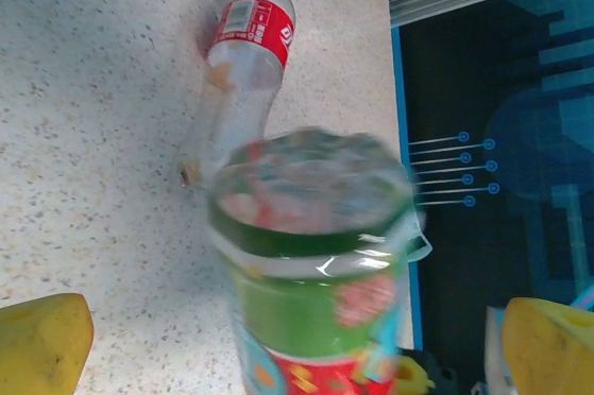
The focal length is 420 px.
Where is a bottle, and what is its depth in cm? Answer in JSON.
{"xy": [248, 55], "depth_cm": 30.8}
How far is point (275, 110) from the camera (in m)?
0.417
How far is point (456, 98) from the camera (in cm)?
72.2
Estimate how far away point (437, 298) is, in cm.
71.3
